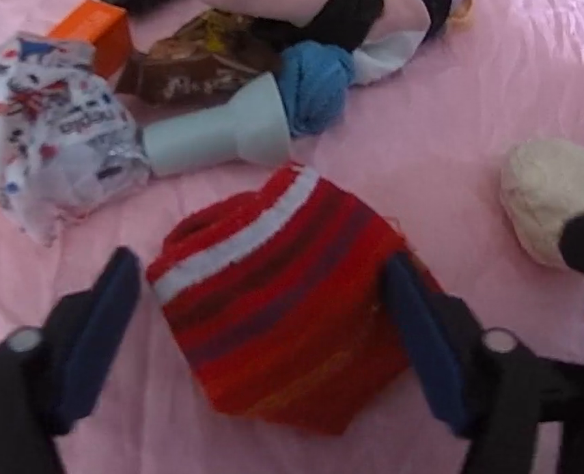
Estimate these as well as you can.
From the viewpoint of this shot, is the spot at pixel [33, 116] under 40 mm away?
No.

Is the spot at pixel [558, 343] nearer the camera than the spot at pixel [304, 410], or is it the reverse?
The spot at pixel [304, 410].

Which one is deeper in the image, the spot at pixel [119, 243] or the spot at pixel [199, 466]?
The spot at pixel [119, 243].

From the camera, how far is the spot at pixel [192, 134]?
129 mm.

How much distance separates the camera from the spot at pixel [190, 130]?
129 mm.

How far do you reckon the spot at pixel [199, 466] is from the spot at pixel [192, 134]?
102 mm.

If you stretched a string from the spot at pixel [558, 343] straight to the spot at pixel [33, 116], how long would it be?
192 mm.

